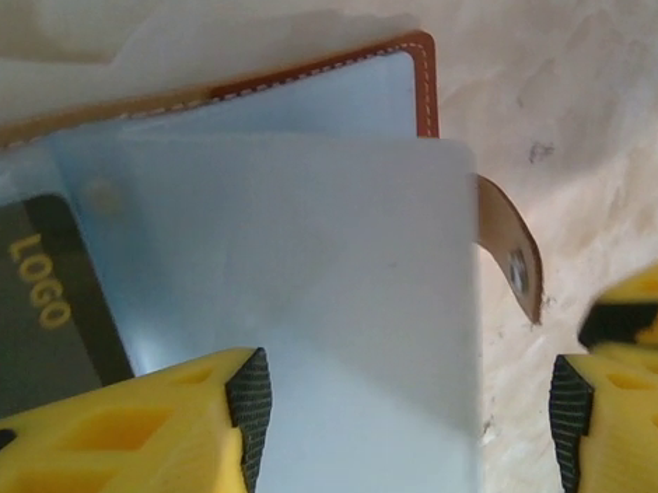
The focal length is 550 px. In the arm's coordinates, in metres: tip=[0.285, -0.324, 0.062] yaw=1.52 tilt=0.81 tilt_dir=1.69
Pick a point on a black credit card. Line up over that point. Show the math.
Black credit card: at (31, 299)
Going straight down, the gripper lands at: (266, 283)
Error right in the image ≈ -0.045 m
Error up in the image ≈ 0.020 m (measured parallel to the ground, though from here the point appears below the landing spot)
Image right, in the arm's axes = (cos(yaw), sin(yaw)) = (cos(1.52), sin(1.52)) = (0.051, 0.999)
Image up, in the arm's axes = (-sin(yaw), cos(yaw)) = (-0.999, 0.051)
Move = error right × image right + error up × image up = -0.045 × (0.051, 0.999) + 0.020 × (-0.999, 0.051) = (-0.022, -0.044) m
Target = tip + move = (0.285, -0.324) + (-0.022, -0.044) = (0.263, -0.368) m
Length of the move = √((-0.022)² + (-0.044)²) = 0.049 m
Lined up already (within 0.02 m)? 0.049 ≥ 0.02, so no
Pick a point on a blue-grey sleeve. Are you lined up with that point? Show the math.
Blue-grey sleeve: at (318, 257)
Going straight down, the gripper lands at: (266, 283)
Error right in the image ≈ 0.024 m
Error up in the image ≈ -0.007 m (measured parallel to the ground, though from here the point appears above the landing spot)
Image right, in the arm's axes = (cos(yaw), sin(yaw)) = (cos(1.52), sin(1.52)) = (0.051, 0.999)
Image up, in the arm's axes = (-sin(yaw), cos(yaw)) = (-0.999, 0.051)
Move = error right × image right + error up × image up = 0.024 × (0.051, 0.999) + (-0.007) × (-0.999, 0.051) = (0.008, 0.024) m
Target = tip + move = (0.285, -0.324) + (0.008, 0.024) = (0.293, -0.300) m
Length of the move = √(0.008² + 0.024²) = 0.025 m
Lined up (within 0.02 m)? 0.025 ≥ 0.02, so no
